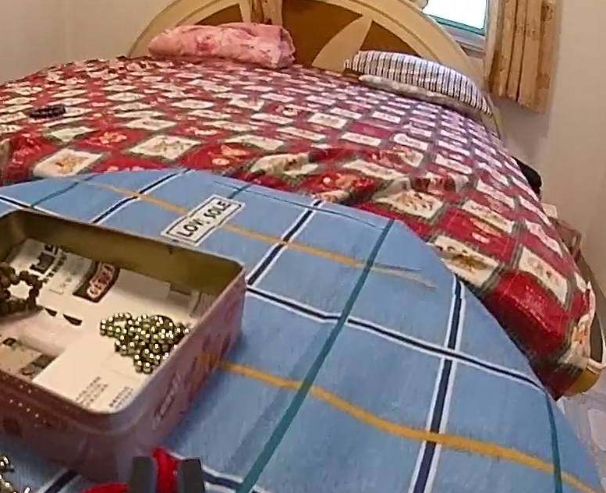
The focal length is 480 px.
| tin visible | Yes. |
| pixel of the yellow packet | Not in frame. |
